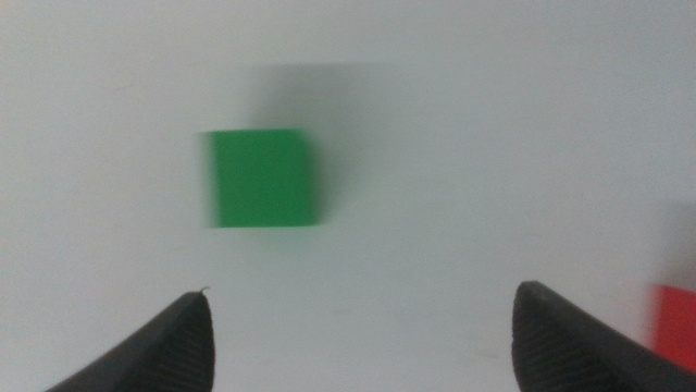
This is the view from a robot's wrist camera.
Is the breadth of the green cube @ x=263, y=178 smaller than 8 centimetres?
Yes
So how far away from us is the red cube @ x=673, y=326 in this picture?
26 centimetres
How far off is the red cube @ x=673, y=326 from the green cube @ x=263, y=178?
23 centimetres
